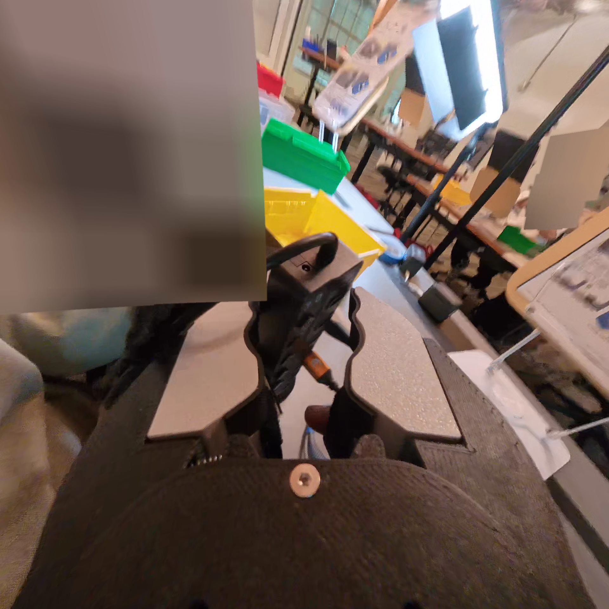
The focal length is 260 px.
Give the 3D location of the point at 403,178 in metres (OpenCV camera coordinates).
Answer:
(0.958, -1.222, 2.470)

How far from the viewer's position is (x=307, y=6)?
441.6 cm

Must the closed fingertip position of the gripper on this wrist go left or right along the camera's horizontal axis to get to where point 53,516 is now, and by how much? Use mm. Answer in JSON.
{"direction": "left", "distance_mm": 47}

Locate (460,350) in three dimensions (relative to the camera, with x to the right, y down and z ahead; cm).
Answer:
(34.2, 10.1, 56.0)

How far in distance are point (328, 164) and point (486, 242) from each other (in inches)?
50.92

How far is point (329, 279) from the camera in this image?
0.113 metres

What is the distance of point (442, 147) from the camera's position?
3014 mm

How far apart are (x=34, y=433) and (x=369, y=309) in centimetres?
25.0

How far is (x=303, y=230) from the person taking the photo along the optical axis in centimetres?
62.9

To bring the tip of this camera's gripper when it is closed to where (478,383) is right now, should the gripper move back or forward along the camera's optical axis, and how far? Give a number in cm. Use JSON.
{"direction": "forward", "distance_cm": 35.1}

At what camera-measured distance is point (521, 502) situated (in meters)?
0.051

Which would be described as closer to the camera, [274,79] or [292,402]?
[292,402]

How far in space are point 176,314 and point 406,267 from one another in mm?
692

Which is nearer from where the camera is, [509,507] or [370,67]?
[509,507]

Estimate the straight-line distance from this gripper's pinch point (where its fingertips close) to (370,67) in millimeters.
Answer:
1202

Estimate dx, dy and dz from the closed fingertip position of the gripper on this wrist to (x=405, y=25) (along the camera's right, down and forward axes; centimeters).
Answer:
(35.7, -97.6, 75.8)

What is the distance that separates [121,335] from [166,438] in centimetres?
24.8

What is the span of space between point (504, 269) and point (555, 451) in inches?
60.23

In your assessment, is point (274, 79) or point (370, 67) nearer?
point (370, 67)

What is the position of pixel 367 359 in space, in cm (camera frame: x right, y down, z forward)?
(2.0, 1.8, 8.3)

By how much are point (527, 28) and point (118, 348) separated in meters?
6.602

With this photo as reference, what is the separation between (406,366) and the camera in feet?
0.265

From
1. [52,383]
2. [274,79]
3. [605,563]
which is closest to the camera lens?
[52,383]

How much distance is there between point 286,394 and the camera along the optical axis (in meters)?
0.292

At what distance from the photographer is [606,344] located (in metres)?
0.360

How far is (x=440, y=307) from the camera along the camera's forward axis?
59.3cm

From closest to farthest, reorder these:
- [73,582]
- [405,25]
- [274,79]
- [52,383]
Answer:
[73,582], [52,383], [405,25], [274,79]
